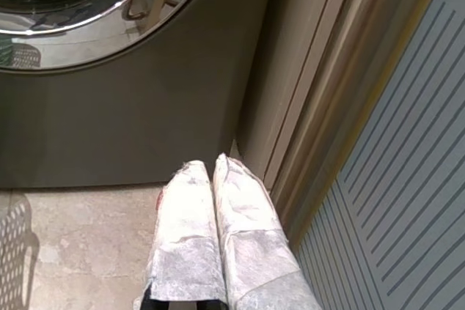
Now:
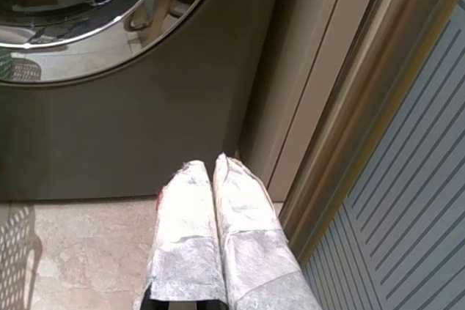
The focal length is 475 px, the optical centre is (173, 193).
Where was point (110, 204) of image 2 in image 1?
[106, 198]
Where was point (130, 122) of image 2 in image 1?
[126, 115]
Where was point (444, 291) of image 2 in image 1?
[444, 266]
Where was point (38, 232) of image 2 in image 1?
[38, 221]
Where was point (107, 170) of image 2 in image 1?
[103, 164]
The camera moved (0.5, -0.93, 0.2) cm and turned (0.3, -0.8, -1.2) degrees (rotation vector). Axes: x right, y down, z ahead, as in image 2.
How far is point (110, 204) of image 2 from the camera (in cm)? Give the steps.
Same point in image 1: (106, 198)
Lens distortion: small
Without the rotation = (106, 198) rotated by (-0.3, 0.8, 1.2) degrees = (113, 199)
Shift in y = 199 - 204 = -5 px, too small to triangulate
Depth ≈ 92.0 cm
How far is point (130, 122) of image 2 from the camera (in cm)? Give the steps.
Same point in image 1: (126, 115)
Lens distortion: small
Without the rotation = (126, 115) rotated by (-0.3, 0.8, 1.2) degrees = (134, 117)
Shift in y = 117 - 122 = -5 px, too small to triangulate
Depth ≈ 75.8 cm
